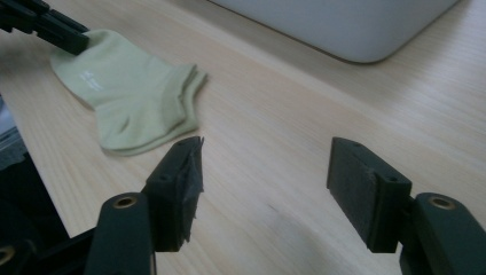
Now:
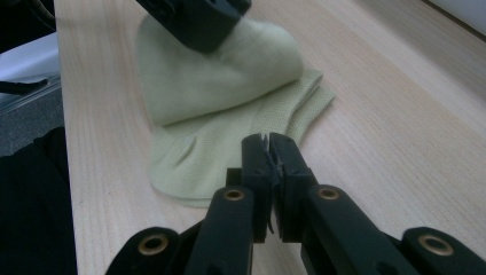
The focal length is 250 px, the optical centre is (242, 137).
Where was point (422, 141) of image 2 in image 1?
[258, 85]
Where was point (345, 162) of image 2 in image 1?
[220, 103]
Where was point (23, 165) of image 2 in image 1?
out of view
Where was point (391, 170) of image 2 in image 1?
[244, 101]
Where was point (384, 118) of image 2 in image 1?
[239, 79]
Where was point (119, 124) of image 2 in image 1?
[67, 119]
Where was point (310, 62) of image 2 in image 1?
[194, 60]
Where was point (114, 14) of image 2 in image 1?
[44, 55]
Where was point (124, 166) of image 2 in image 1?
[76, 141]
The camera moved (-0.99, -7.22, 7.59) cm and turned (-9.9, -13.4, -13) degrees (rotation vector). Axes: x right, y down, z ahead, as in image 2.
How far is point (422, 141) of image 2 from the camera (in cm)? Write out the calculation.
Same point in image 1: (258, 85)
Lens distortion: small
Without the rotation = (258, 85) rotated by (9.9, 13.4, 13) degrees = (339, 47)
Parallax in y = 47 - 141 = -94 px
Pixels from centre = 47 - 137 = -90 px
Depth = (focal length × move down - pixels from centre × move ahead) / parallax = (250 × (-7.22) - (-90) × 7.59) / (-94) = (-1805 - (-683.1)) / (-94) = -1121.9 / (-94) = 11.9 cm
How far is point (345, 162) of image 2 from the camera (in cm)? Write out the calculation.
Same point in image 1: (220, 103)
Lens distortion: small
Without the rotation = (220, 103) rotated by (9.9, 13.4, 13) degrees = (293, 60)
Parallax in y = 60 - 162 = -102 px
Pixels from centre = 60 - 137 = -77 px
Depth = (focal length × move down - pixels from centre × move ahead) / parallax = (250 × (-7.22) - (-77) × 7.59) / (-102) = (-1805 - (-584.43)) / (-102) = -1220.57 / (-102) = 12.0 cm
